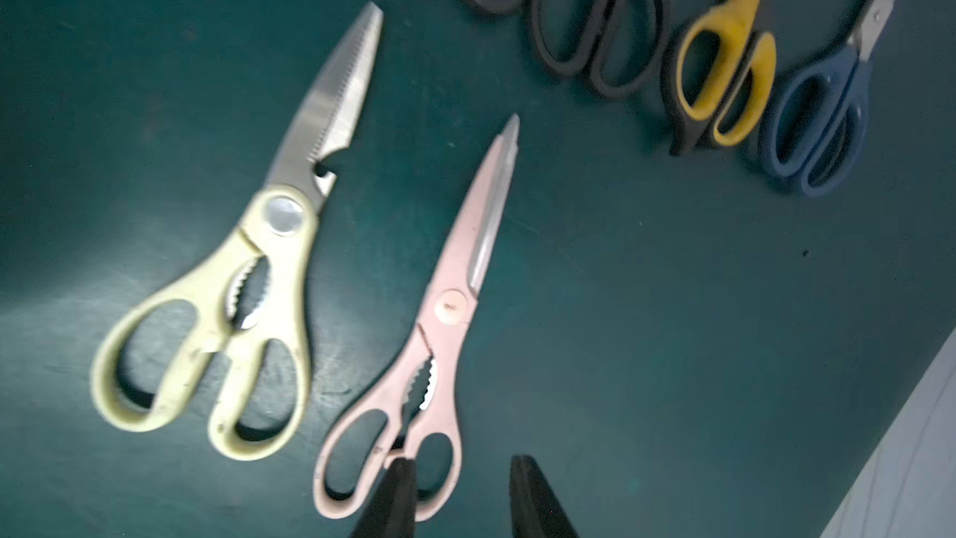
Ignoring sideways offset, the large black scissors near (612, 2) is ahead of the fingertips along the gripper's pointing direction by 13.7 centimeters.
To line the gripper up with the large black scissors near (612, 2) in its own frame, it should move 7.4 centimeters right and 11.8 centimeters up.
